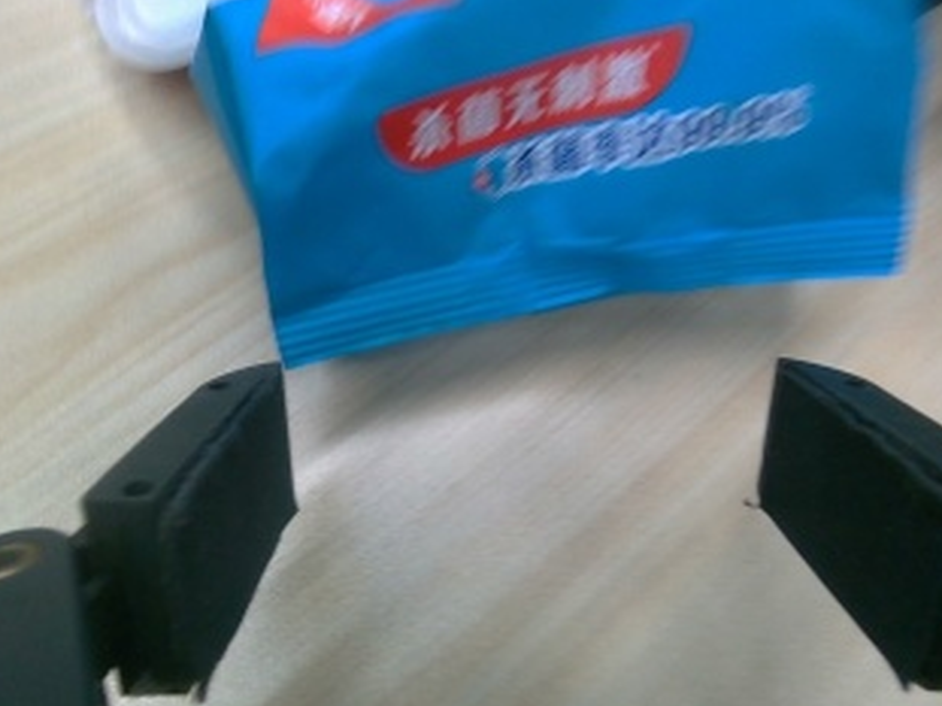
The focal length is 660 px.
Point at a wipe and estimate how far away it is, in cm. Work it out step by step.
Position in the image: (522, 153)
Endpoints: (243, 180), (907, 180)
Span in the image = 907 - 243 = 664 px
Physical span ≈ 12.2 cm
Distance = focal length · physical span / span in the image = 660 · 12.2 / 664 = 12.1 cm
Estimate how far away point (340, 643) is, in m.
0.11
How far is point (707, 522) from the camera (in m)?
0.12
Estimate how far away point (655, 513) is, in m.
0.12
